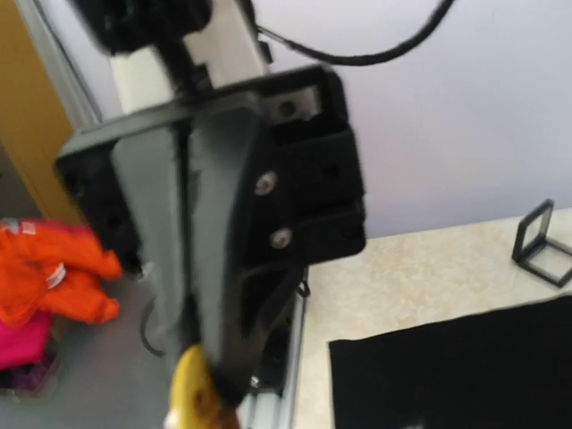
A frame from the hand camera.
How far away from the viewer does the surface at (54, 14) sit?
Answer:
About 23.2 inches.
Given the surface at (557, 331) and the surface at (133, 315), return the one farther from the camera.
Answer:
The surface at (133, 315).
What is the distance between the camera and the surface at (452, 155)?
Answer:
About 26.2 inches.
